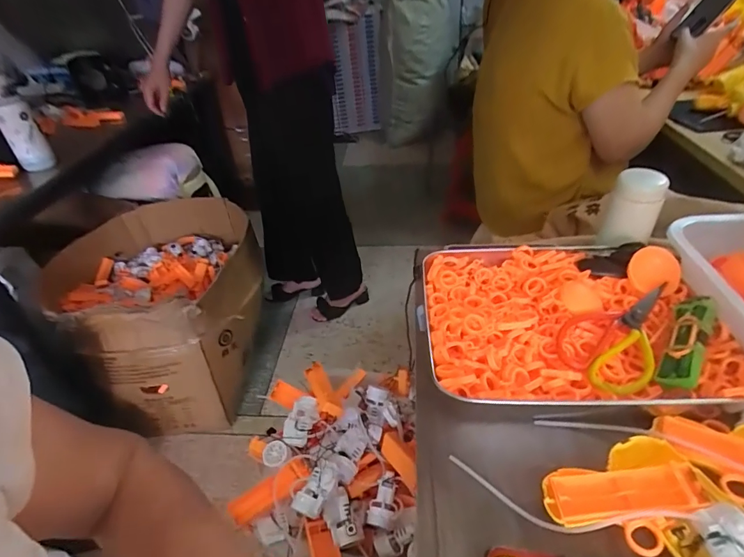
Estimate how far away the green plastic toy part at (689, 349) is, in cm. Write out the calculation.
Endpoints: (701, 296), (674, 388)
Physical span ≈ 9.3 cm
Apparent span = √((701 − 674)² + (388 − 296)²) = 96 px
Focal length ≈ 430 px
Depth = focal length × physical span / apparent span = 430 × 9.3 / 96 = 41.7 cm
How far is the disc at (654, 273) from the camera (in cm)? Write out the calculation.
Endpoints: (626, 270), (681, 270)
Physical span ≈ 6.2 cm
Apparent span = 681 − 626 = 55 px
Depth = focal length × physical span / apparent span = 430 × 6.2 / 55 = 48.5 cm
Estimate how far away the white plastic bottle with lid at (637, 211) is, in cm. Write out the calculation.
Endpoints: (647, 168), (618, 245)
Physical span ≈ 10.6 cm
Apparent span = √((647 − 618)² + (245 − 168)²) = 82 px
Depth = focal length × physical span / apparent span = 430 × 10.6 / 82 = 55.6 cm
